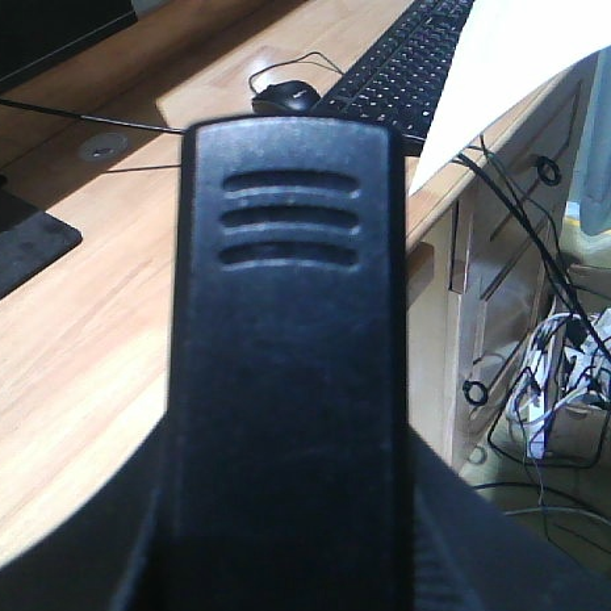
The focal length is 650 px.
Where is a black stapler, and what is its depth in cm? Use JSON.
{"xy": [289, 329], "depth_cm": 8.9}
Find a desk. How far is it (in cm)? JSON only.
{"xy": [20, 381], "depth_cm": 55.1}
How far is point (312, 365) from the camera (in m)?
0.087
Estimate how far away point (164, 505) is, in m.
0.079
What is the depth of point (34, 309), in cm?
61.7
